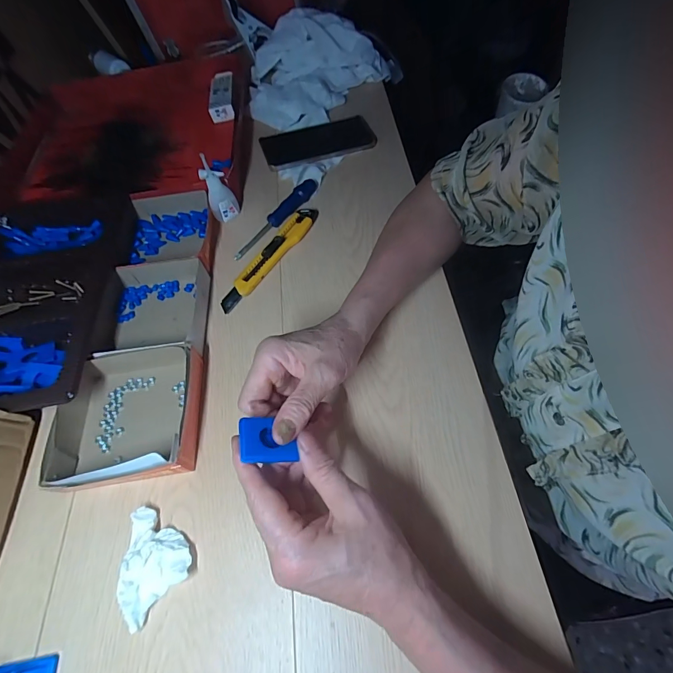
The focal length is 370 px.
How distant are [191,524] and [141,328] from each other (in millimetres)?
220

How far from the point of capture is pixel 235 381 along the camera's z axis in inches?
15.52

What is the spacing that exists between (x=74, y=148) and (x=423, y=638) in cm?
78.7

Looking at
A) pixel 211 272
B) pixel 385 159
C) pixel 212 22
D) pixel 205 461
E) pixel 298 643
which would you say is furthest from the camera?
pixel 212 22

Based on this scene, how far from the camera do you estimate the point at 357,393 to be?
1.218ft

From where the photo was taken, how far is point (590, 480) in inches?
10.77

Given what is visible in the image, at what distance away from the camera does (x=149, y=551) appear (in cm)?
31.1

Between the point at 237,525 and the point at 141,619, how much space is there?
0.286 ft

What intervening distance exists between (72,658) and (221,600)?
0.364ft

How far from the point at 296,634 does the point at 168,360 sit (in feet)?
0.90

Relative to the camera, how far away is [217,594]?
0.30 m

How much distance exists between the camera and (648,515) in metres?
0.24

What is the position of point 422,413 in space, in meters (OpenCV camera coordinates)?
(0.083, 0.073, 0.356)

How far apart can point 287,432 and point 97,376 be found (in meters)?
0.25

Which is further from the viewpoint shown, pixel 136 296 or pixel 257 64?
pixel 257 64

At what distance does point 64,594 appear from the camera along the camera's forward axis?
322mm

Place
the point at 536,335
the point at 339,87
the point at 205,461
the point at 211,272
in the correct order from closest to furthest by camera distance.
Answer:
the point at 536,335 < the point at 205,461 < the point at 211,272 < the point at 339,87

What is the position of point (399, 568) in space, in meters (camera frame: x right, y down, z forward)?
(0.040, 0.144, 0.235)

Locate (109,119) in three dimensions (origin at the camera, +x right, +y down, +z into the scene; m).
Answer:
(-0.391, -0.378, 0.665)

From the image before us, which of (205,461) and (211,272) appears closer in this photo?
(205,461)

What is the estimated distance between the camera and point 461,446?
0.34 meters

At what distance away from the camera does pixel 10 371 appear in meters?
0.40

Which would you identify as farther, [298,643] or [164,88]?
[164,88]
